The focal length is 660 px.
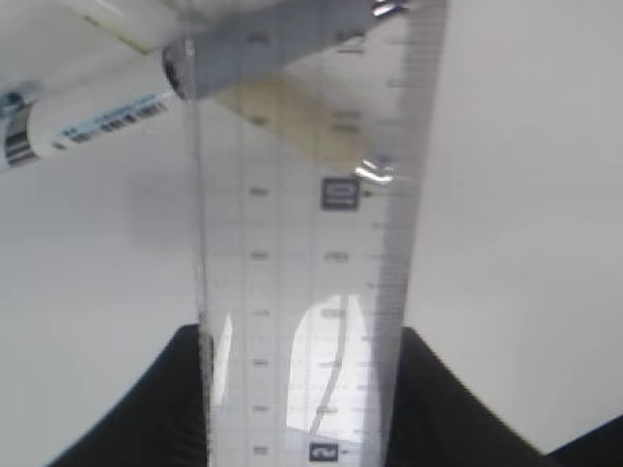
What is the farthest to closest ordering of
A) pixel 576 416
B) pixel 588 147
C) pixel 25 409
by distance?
pixel 576 416 → pixel 25 409 → pixel 588 147

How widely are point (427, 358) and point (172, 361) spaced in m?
0.040

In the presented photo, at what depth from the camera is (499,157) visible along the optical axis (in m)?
0.168

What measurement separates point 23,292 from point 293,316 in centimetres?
10.2

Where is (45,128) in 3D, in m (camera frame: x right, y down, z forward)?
(-0.056, -0.022, 0.138)

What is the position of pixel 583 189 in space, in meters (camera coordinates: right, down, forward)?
(0.070, -0.012, 0.176)

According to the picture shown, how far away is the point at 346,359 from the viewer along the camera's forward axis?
10.7 cm

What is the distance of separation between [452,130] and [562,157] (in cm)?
3.1

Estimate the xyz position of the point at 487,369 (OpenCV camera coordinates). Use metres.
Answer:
(0.053, 0.041, 0.207)

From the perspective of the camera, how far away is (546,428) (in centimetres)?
22.3

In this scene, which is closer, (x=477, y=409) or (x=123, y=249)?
(x=477, y=409)

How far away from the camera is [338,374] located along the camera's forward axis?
108mm

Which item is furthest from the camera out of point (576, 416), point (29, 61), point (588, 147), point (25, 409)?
point (576, 416)

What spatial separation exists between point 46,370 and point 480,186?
5.10 inches

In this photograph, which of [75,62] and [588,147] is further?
[588,147]

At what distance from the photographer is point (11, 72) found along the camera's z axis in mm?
143

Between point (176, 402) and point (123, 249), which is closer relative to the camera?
point (176, 402)

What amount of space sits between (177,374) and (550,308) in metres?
0.132

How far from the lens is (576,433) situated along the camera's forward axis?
0.734ft

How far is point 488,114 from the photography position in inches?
6.35

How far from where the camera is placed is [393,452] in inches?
4.38

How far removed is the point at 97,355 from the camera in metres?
0.188

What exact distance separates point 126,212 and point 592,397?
0.156 meters
